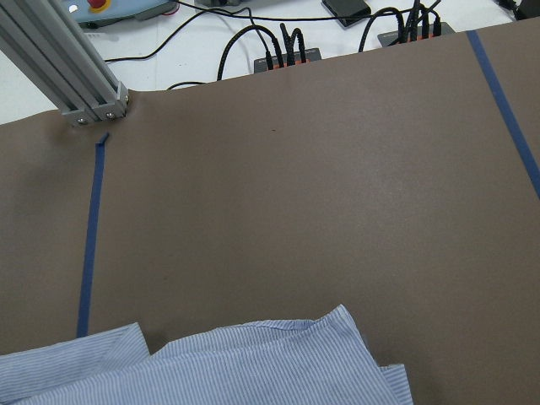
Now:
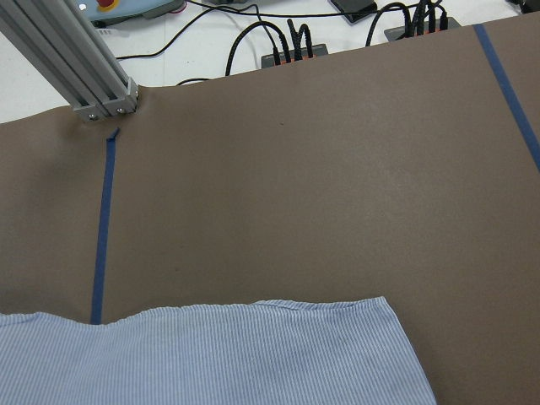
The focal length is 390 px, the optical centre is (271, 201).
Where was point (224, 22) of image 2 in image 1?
[217, 24]
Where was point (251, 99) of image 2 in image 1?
[243, 105]
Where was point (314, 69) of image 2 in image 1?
[307, 74]
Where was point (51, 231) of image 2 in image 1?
[37, 238]
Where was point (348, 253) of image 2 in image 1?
[340, 262]
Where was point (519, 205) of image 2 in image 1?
[511, 214]
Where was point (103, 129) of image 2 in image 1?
[92, 134]
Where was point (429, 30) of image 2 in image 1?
[423, 36]
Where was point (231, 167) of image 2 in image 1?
[222, 174]
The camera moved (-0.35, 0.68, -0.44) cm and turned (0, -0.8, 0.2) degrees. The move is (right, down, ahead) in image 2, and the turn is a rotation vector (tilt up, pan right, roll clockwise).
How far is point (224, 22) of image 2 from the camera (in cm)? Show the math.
In image 1: (217, 24)
Lens distortion: small
With the camera's turn undone = (217, 24) rotated by (0, 0.8, -0.2) degrees = (222, 25)
Shift in y = 25 − 22 = 3 px, too small to triangulate
Estimated depth ≈ 63.2 cm
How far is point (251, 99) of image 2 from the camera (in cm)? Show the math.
In image 1: (243, 105)
Lens distortion: small
With the camera's turn undone = (243, 105) rotated by (0, 0.8, -0.2) degrees = (248, 105)
Shift in y = 105 − 99 = 6 px, too small to triangulate
Estimated depth ≈ 41.6 cm
